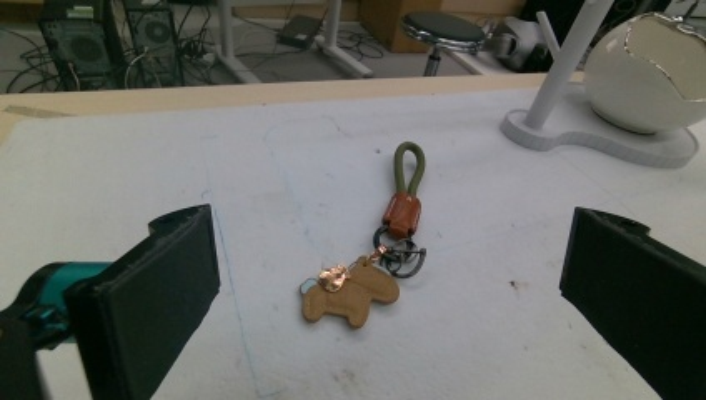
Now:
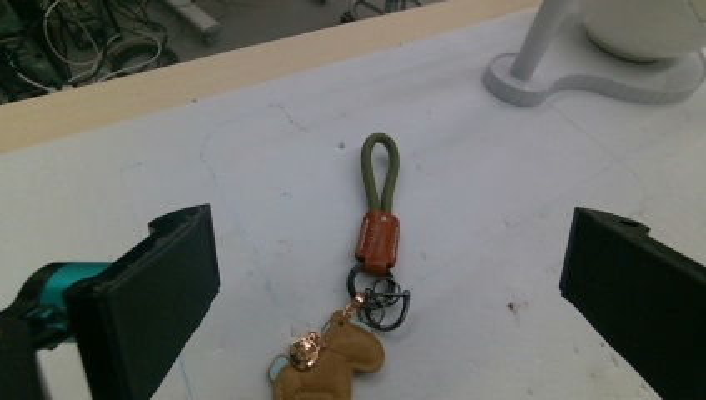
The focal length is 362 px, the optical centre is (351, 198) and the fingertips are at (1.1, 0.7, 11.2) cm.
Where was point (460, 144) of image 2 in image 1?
[477, 165]
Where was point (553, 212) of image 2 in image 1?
[554, 224]
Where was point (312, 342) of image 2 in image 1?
[339, 271]
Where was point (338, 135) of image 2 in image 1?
[376, 144]
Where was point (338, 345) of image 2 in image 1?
[361, 280]
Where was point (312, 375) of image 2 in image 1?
[336, 296]
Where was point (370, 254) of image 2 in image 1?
[395, 220]
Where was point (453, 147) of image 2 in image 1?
[471, 166]
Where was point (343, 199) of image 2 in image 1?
[376, 186]
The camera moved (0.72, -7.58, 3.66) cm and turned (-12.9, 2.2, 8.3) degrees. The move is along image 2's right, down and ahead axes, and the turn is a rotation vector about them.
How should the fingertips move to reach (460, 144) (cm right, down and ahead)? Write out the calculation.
Match in image 1: (477, 165)
Lens distortion: small
Corrected for the turn = (477, 165) rotated by (12.9, -2.2, -8.3) degrees = (455, 63)
Parallax in y = 63 - 144 = -81 px
Pixels from centre = 63 - 198 = -135 px
Depth = (focal length * move down - pixels from centre * move ahead) / parallax = (362 * (-7.58) - (-135) * 3.66) / (-81) = (-2743.96 - (-494.1)) / (-81) = -2249.86 / (-81) = 27.8 cm
Right of the camera = (x - centre x) * depth / focal length = (460 - 351) * 27.8 / 362 = 8.4 cm
Down from the camera = (y - centre y) * depth / focal length = (144 - 198) * 27.8 / 362 = -4.1 cm
From the fingertips = (right, down, depth) - fingertips = (8.4, -4.1, 27.8) - (1.1, 0.7, 11.2) = (7.3, -4.8, 16.6) cm
Would closing now pinch that exact spot? no
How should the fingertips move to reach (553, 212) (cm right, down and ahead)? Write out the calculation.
Match in image 1: (554, 224)
Lens distortion: small
Corrected for the turn = (554, 224) rotated by (12.9, -2.2, -8.3) degrees = (535, 114)
Parallax in y = 114 - 212 = -98 px
Pixels from centre = 114 - 198 = -84 px
Depth = (focal length * move down - pixels from centre * move ahead) / parallax = (362 * (-7.58) - (-84) * 3.66) / (-98) = (-2743.96 - (-307.44)) / (-98) = -2436.52 / (-98) = 24.9 cm
Right of the camera ~ 14.1 cm
Down from the camera ~ 1.0 cm
From the fingertips = (right, down, depth) - fingertips = (14.1, 1.0, 24.9) - (1.1, 0.7, 11.2) = (13.0, 0.3, 13.7) cm
Would closing now pinch that exact spot? no
